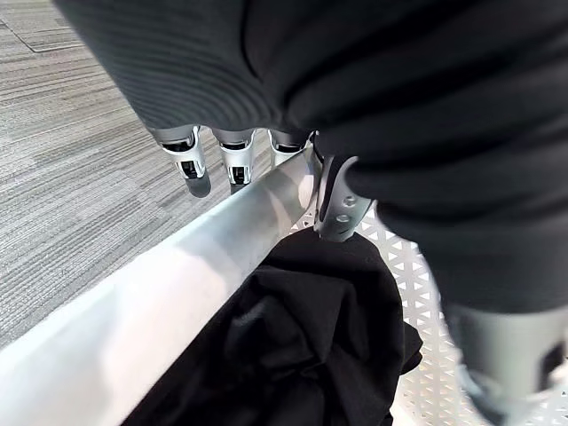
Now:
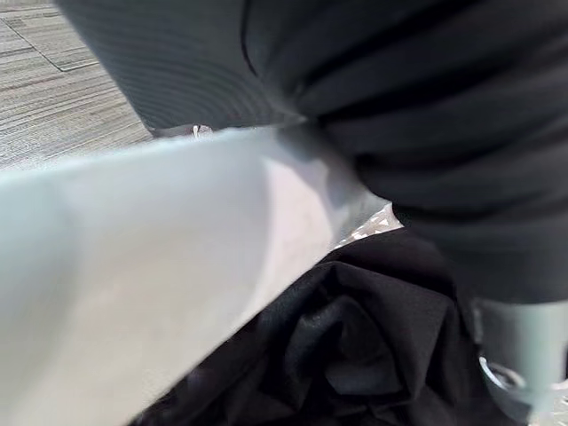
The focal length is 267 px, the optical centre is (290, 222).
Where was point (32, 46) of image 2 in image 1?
[3, 23]
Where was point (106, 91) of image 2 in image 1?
[80, 77]
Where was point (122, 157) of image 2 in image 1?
moved
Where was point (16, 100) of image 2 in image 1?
out of view
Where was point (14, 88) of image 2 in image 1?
out of view
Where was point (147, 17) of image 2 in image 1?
on the gripper
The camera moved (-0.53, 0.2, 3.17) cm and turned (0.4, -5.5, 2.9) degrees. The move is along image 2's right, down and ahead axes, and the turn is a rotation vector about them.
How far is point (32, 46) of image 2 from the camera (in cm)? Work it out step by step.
In image 1: (3, 23)
Lens distortion: too large to triangulate
Depth ≈ 69.2 cm
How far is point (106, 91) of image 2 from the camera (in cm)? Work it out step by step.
In image 1: (80, 77)
Lens distortion: small
Without the rotation = (80, 77) rotated by (-0.4, 5.5, -2.9) degrees = (113, 98)
Parallax in x = 113 − 106 = 7 px, too small to triangulate
Depth ≈ 73.7 cm
